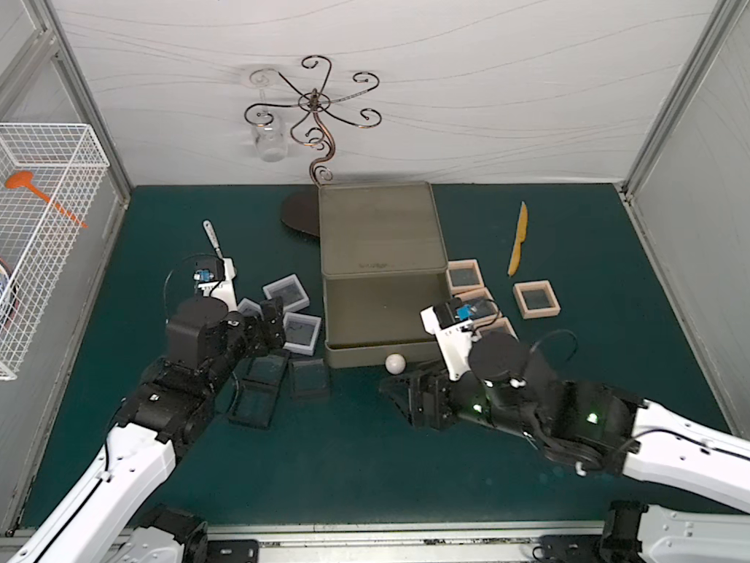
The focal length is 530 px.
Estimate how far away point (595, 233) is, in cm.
117.0
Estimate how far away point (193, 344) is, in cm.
58.1
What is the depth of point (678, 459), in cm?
48.2
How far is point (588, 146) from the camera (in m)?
1.185
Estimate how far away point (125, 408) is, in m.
0.562
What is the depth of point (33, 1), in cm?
89.4
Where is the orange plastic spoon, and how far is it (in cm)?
(22, 179), 80.5 cm
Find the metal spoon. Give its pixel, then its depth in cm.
(208, 226), 116.0 cm
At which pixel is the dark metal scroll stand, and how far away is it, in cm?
(310, 130), 86.0 cm
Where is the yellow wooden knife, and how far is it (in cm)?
(522, 214), 119.3 cm
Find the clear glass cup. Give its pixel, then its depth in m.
(270, 148), 1.055 m
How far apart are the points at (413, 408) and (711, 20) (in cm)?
87.9
